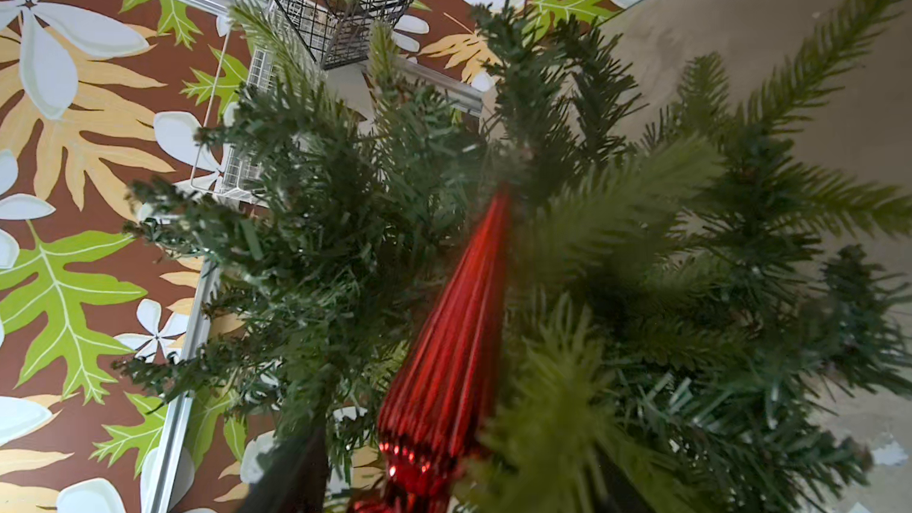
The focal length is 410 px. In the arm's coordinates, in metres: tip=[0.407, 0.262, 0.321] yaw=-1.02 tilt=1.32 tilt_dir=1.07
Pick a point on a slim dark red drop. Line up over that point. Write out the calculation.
Slim dark red drop: pixel (451, 358)
Spot straight below the gripper: (441, 449)
Error right in the picture ≈ 0.005 m
Error up in the picture ≈ 0.018 m
Picture right, in the arm's axes = (cos(yaw), sin(yaw)) = (cos(-1.02), sin(-1.02)) = (0.523, -0.852)
Picture up, in the arm's axes = (-sin(yaw), cos(yaw)) = (0.852, 0.523)
Move = error right · picture right + error up · picture up = 0.005 · (0.523, -0.852) + 0.018 · (0.852, 0.523) = (0.018, 0.005) m
Goal = tip + move = (0.407, 0.262) + (0.018, 0.005) = (0.425, 0.267) m
Distance to move = √(0.018² + 0.005²) = 0.019 m
Lined up before the move (within 0.02 m)? 0.019 < 0.02, so yes
